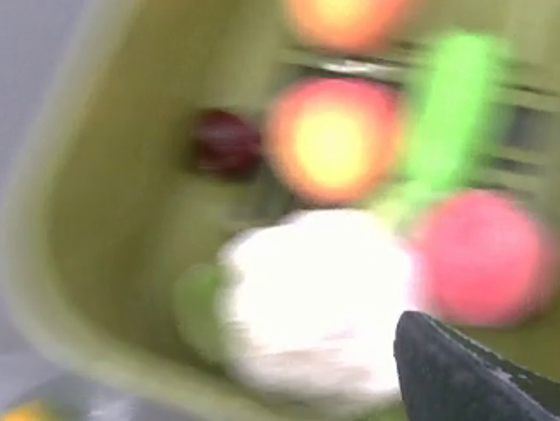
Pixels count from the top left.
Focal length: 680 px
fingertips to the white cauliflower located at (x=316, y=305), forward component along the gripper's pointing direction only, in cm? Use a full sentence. Measured along the approach axis, the fingertips are short of the white cauliflower located at (x=316, y=305) by 11.6 cm.
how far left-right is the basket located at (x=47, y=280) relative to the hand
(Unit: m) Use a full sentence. In the left-right direction, the basket located at (x=47, y=280) is displaced from the claw by 0.073 m left.
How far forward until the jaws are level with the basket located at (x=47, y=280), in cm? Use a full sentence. For the fingertips to be even with the basket located at (x=47, y=280), the arm must advance 10.6 cm.
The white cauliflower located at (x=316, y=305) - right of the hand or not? Yes
